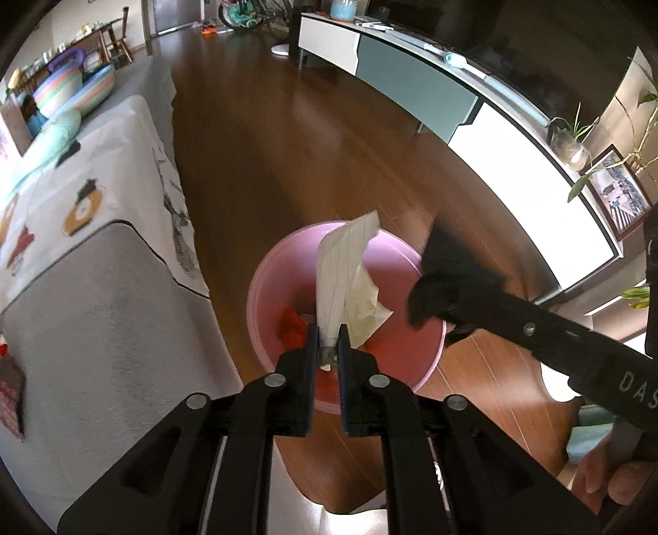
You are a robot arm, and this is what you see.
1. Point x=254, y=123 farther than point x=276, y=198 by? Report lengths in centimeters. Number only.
17.5
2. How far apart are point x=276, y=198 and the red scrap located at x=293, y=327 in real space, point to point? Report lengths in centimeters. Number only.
42.3
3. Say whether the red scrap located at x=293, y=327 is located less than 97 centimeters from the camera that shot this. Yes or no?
yes
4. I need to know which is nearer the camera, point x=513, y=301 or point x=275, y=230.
point x=513, y=301
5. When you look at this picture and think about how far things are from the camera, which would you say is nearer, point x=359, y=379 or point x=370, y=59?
point x=359, y=379
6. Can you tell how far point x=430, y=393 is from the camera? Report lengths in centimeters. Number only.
51.2
